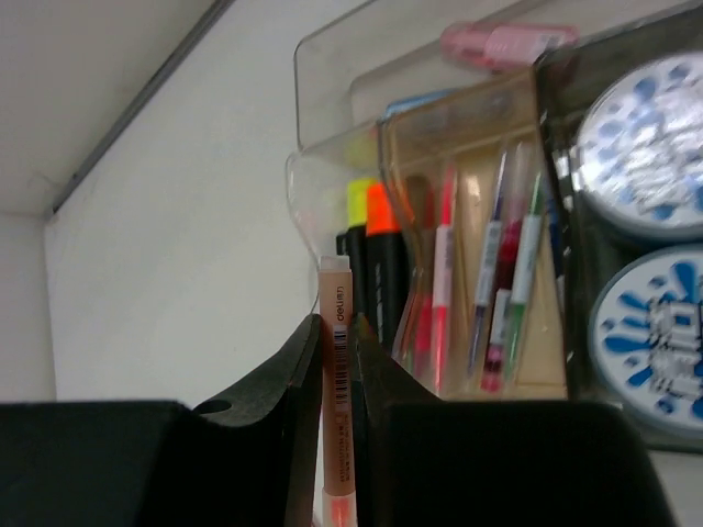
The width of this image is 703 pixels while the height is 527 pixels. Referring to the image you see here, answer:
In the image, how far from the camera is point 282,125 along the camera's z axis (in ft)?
1.260

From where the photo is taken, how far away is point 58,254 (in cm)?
69.3

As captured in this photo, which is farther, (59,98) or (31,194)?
(31,194)

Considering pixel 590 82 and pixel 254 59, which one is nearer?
pixel 590 82

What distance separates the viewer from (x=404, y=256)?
26.5 cm

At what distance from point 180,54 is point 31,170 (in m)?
0.328

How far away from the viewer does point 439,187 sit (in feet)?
0.879

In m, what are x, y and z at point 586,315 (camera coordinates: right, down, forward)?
(0.096, 0.020, 0.178)

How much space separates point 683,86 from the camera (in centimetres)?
14.8

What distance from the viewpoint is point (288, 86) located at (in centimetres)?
38.3

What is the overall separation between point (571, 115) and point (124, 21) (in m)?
0.466

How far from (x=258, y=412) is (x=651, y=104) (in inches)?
6.61

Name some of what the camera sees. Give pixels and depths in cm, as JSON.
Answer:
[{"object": "peach-coloured pen", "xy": [334, 318], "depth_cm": 13.8}]

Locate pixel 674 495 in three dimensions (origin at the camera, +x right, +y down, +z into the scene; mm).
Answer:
(151, 107, 202)

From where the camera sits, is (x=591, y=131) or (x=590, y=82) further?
(x=590, y=82)

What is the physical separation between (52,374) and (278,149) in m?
0.580

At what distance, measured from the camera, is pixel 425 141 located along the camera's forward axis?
0.846ft

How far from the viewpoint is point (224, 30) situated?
449mm
